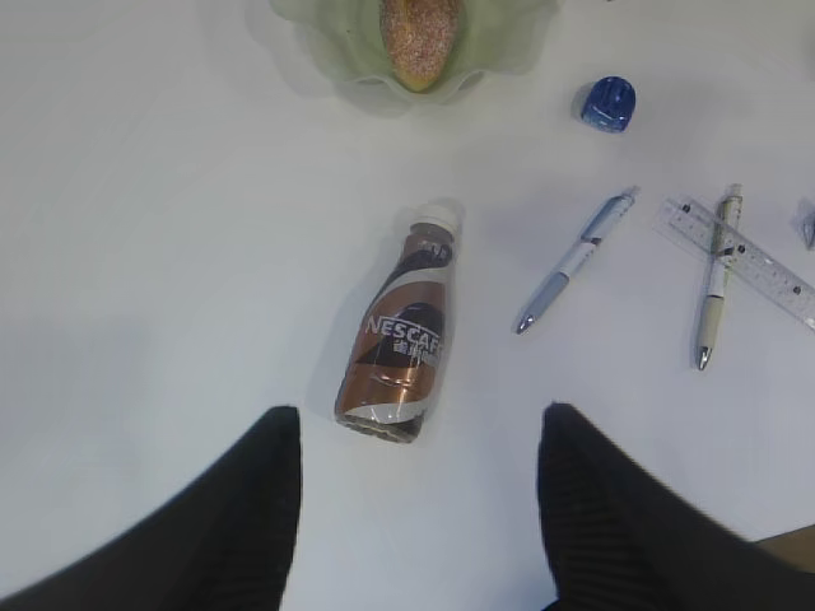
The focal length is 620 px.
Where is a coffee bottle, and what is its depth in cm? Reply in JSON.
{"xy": [401, 336], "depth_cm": 39.5}
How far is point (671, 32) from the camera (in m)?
0.526
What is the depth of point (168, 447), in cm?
43.1
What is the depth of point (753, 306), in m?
0.462
